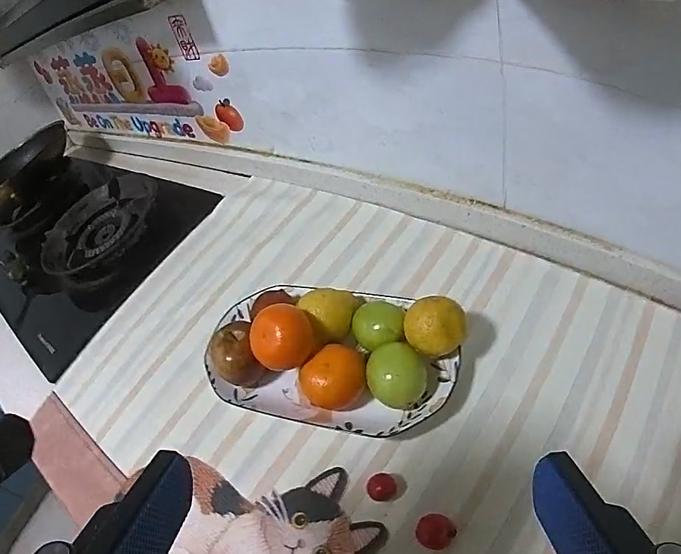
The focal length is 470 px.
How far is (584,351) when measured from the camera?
1.411ft

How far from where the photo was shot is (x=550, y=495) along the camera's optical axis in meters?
0.10

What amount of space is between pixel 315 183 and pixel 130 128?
0.53m

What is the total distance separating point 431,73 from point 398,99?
60 mm

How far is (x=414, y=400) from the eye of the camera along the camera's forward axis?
1.333 ft

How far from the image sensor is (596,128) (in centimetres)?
37.4

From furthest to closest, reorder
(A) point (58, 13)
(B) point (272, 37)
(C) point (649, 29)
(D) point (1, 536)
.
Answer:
(D) point (1, 536) > (A) point (58, 13) > (B) point (272, 37) > (C) point (649, 29)

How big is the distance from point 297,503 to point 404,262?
0.30m

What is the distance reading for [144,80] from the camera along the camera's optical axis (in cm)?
76.5

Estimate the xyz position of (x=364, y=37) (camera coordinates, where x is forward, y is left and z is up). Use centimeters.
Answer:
(45.8, -2.3, 25.8)

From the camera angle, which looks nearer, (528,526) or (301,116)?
(528,526)

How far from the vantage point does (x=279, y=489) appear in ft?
1.36

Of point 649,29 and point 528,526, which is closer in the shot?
point 649,29

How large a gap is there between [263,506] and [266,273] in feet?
0.99

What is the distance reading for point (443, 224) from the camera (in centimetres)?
59.1

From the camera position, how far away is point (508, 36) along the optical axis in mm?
364

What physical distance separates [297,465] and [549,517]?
1.199 ft

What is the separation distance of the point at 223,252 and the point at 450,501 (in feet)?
1.49

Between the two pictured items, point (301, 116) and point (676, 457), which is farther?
point (301, 116)

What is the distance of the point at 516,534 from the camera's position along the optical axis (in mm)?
334

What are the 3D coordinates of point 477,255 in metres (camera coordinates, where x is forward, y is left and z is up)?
(0.546, -0.163, 0.027)

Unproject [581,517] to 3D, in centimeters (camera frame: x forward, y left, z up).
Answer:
(7.9, -5.0, -4.9)

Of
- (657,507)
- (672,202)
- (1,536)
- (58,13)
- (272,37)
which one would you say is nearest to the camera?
(657,507)
